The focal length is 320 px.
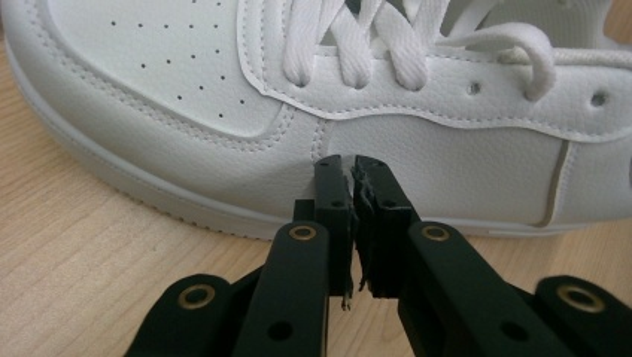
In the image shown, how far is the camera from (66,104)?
3.83 inches

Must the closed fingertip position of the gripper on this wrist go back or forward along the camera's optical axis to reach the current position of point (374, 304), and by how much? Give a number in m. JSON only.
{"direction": "forward", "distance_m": 0.038}

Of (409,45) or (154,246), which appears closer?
(409,45)

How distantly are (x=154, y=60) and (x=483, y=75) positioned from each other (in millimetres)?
100

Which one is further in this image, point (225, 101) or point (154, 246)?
point (154, 246)

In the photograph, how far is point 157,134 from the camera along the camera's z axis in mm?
98

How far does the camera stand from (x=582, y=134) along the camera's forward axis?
108 millimetres

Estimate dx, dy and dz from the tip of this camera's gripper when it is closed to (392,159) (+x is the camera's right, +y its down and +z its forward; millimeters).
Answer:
(17, -9, 3)

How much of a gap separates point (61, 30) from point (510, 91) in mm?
133

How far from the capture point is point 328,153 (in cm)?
10.9

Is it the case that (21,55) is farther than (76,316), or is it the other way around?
(76,316)

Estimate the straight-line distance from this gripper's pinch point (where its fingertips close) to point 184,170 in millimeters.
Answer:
58

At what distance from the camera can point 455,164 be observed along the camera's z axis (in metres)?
0.118

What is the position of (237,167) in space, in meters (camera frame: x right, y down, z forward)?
(-0.027, -0.004, 0.110)

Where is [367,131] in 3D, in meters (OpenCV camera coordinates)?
(0.017, -0.016, 0.107)

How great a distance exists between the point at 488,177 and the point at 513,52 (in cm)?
5.3

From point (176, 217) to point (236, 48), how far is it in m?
0.074

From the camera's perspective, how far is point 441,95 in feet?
0.335

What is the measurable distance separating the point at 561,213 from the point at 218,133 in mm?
150

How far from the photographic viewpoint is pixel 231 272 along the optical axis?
5.27 inches

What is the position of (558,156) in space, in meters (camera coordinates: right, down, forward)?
(0.087, -0.008, 0.115)

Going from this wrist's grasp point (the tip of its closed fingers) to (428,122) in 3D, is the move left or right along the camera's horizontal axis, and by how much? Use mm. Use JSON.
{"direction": "right", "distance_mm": 27}

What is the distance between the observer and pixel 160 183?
0.120 meters

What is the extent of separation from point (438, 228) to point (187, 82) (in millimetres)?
81

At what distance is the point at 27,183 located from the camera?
12.1 centimetres
